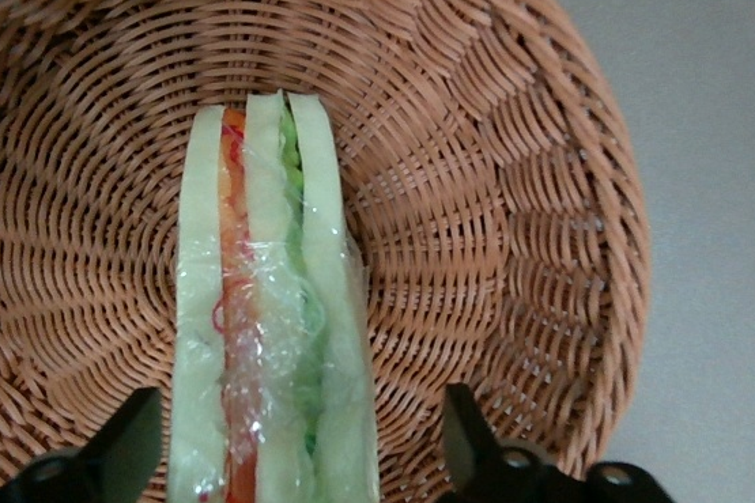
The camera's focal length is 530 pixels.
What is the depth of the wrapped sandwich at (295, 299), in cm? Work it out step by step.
True size ≈ 6.0 cm
Edges: (177, 299), (363, 299)
Size in the image = 363 − 177 = 186 px
Depth = focal length × true size / size in the image = 530 × 6.0 / 186 = 17.1 cm
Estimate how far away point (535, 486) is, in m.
0.099
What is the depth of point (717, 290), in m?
0.230
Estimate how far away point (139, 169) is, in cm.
21.7
